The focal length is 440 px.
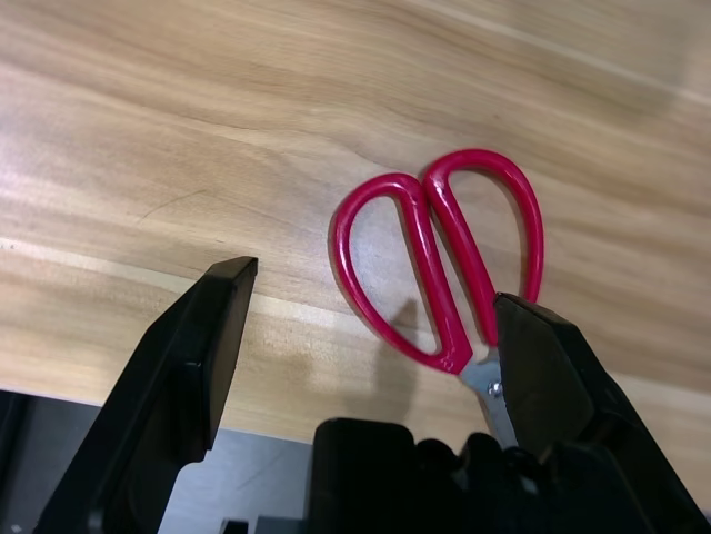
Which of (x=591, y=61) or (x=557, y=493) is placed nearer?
(x=557, y=493)

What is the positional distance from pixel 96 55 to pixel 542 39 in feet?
0.601

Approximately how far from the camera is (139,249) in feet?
0.551

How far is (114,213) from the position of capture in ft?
0.552

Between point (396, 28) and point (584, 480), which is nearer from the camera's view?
point (584, 480)

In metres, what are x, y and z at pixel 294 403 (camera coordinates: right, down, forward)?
(-0.022, 0.051, 0.169)

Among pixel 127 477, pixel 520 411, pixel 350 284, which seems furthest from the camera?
pixel 350 284

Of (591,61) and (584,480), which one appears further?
(591,61)

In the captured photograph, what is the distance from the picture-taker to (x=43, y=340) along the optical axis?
0.164m

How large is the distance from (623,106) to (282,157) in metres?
0.147

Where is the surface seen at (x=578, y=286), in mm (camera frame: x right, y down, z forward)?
(93, 6, 180)

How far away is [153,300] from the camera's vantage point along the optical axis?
0.549ft

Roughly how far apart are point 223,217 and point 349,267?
2.08 inches

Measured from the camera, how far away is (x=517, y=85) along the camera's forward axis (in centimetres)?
18.3

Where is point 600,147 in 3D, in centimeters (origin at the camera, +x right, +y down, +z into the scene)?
(10.5, -5.3, 18.5)

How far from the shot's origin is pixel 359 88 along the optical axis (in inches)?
7.01

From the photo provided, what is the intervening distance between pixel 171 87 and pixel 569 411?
0.175m

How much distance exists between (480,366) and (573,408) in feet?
0.296

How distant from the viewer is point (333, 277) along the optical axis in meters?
0.173

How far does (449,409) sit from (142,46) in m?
0.188

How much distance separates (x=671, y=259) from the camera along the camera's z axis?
18.4 centimetres

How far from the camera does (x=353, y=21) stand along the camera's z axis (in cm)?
18.0

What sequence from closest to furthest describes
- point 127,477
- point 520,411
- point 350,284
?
point 127,477, point 520,411, point 350,284
